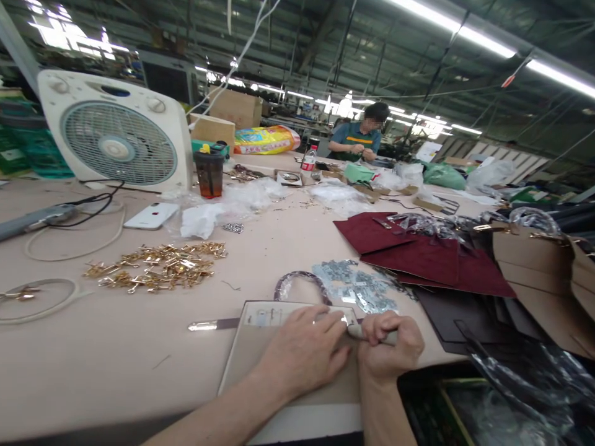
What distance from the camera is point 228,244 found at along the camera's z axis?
512 millimetres

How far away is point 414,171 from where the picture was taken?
1.423m

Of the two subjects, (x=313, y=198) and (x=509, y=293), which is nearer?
(x=509, y=293)

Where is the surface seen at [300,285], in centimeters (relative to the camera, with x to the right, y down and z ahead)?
(0.9, 18.2, 42.4)

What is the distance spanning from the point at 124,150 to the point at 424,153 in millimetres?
2569

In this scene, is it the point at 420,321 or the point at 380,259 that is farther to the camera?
the point at 380,259

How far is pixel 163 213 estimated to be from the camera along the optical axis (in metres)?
0.552

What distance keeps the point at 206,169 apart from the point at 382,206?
0.790 m

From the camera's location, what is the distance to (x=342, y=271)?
496 millimetres

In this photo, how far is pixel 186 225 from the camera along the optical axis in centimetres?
51.3

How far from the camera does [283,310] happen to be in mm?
345

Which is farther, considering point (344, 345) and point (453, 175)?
point (453, 175)

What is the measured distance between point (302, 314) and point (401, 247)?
1.310 ft

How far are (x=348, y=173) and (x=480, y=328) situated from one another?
0.974 metres

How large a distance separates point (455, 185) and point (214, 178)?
200.7 cm

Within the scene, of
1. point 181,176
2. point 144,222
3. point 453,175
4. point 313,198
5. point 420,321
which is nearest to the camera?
point 420,321

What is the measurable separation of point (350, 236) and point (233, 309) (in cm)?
41.9

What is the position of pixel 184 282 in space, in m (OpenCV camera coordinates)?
(-0.219, 0.155, 0.393)

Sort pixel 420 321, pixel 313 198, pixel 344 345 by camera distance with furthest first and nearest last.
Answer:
pixel 313 198
pixel 420 321
pixel 344 345

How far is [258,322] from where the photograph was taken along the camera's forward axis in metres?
0.325

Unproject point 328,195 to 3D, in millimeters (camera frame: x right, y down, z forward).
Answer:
(144, -170, 868)

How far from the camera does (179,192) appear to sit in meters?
0.597

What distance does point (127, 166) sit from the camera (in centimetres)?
59.4
